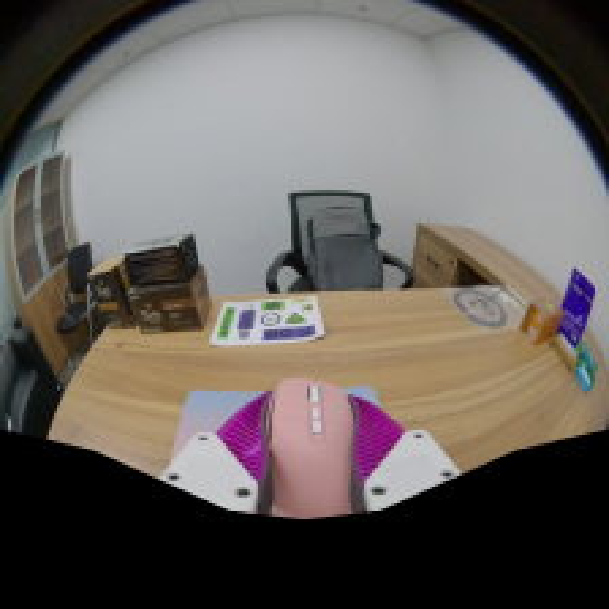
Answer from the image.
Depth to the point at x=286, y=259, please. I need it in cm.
110.0 cm
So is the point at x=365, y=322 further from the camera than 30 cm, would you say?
yes
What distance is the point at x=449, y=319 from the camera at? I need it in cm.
43.1 cm
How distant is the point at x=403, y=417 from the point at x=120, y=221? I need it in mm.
2105 mm
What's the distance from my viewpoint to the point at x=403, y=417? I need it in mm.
261 mm
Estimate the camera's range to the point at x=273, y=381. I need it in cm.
32.4 cm
